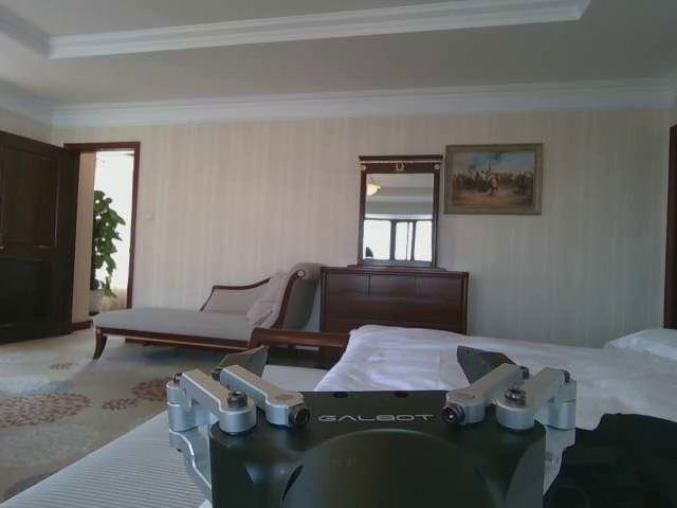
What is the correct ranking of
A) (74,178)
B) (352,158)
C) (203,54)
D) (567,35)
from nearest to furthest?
(567,35) → (203,54) → (352,158) → (74,178)

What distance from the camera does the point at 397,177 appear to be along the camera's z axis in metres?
3.699

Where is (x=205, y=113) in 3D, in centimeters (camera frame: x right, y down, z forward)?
(-133.0, -145.1, 412.9)

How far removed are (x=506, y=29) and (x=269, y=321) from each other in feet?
8.551

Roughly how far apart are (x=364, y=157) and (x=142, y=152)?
2.323 metres

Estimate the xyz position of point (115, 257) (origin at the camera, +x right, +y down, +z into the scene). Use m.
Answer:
(-2.558, -0.022, 4.744)

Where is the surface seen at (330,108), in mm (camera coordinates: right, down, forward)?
(-83, -1410, 3880)

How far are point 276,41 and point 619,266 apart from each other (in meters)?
3.199

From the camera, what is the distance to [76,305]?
4593 millimetres

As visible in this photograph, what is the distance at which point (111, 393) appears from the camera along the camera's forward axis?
2665mm

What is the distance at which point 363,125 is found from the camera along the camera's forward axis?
3816 mm

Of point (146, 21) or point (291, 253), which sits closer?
point (146, 21)

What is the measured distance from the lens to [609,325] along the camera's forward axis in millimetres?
3373

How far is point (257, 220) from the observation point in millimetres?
3998

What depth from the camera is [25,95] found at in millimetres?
4160

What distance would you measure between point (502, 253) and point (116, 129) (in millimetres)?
4022

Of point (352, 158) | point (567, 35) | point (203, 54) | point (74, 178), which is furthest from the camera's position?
point (74, 178)

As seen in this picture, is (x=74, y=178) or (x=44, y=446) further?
(x=74, y=178)

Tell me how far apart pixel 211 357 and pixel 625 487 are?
361.6cm

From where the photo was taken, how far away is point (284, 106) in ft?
13.023

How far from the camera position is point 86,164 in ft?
15.012

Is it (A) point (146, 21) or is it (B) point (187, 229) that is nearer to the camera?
(A) point (146, 21)

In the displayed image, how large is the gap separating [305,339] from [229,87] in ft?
9.394
